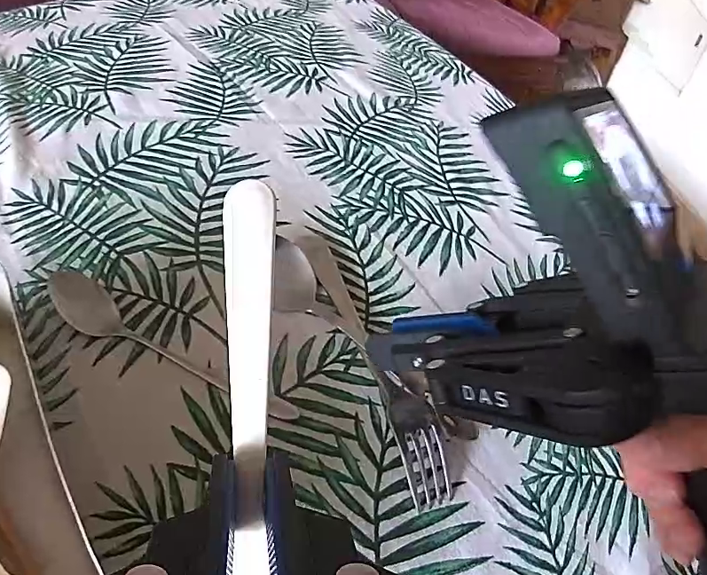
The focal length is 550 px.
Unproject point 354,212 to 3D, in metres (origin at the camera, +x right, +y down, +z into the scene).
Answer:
(0.001, -0.051, 0.370)

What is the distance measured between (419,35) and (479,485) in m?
0.563

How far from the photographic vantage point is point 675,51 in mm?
1439

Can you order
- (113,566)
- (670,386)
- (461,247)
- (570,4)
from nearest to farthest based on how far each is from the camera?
(670,386), (113,566), (461,247), (570,4)

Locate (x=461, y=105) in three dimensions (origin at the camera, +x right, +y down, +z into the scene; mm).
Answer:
(115, -185, 530)

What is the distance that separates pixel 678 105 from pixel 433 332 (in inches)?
70.11

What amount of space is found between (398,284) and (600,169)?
20.5 cm

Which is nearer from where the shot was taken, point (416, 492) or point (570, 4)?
point (416, 492)

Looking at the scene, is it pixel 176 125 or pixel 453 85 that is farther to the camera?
pixel 453 85

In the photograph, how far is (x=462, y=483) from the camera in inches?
10.32

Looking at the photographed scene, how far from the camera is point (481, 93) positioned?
0.566 meters

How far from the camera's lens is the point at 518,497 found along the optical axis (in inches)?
10.45

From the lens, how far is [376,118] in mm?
464

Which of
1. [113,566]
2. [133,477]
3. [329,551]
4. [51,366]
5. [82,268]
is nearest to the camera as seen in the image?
[329,551]

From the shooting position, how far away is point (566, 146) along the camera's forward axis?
143 mm

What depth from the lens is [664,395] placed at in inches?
5.75

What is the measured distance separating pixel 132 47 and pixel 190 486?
1.372 feet

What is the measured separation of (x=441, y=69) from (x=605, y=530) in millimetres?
491

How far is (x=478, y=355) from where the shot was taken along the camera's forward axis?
0.664 ft

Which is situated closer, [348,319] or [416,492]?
[416,492]

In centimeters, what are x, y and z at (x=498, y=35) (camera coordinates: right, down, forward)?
(32.6, -53.5, 105.3)

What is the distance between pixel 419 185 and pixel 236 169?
0.457 ft

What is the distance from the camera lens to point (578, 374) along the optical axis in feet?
0.529
